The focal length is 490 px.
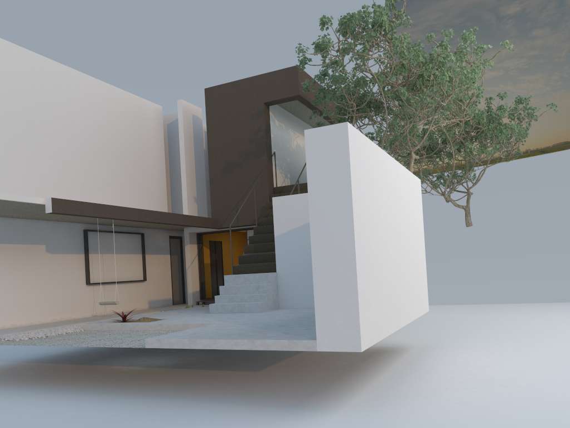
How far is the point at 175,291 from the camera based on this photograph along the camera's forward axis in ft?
47.1

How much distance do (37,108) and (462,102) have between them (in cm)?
969

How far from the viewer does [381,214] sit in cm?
612

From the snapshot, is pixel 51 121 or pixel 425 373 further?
pixel 51 121

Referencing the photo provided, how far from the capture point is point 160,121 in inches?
574

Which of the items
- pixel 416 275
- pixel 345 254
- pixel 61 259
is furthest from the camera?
pixel 61 259

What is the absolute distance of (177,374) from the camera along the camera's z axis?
747cm

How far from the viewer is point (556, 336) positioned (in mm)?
8946

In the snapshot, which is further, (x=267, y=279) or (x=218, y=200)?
(x=218, y=200)

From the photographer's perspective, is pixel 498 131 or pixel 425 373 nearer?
pixel 425 373

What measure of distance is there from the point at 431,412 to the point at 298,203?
5542mm

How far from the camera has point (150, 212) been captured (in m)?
10.7

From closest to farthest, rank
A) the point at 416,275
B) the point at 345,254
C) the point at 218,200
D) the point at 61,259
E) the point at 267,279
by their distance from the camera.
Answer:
the point at 345,254 < the point at 416,275 < the point at 267,279 < the point at 61,259 < the point at 218,200

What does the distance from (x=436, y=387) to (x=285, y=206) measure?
16.5 ft

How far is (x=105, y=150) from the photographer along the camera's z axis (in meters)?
12.5

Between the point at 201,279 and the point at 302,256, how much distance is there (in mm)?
5268

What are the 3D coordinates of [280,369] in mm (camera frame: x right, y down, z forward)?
(-64, 2383, 7402)

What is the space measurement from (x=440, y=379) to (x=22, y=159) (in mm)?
9087

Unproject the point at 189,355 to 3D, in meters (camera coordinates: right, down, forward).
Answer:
(-1.82, 2.69, 9.17)

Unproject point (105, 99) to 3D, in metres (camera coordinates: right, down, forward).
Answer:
(-4.50, -2.87, 12.69)

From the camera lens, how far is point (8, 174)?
9.97m

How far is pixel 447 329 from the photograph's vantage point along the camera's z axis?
10.7m

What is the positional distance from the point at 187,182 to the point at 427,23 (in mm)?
15203
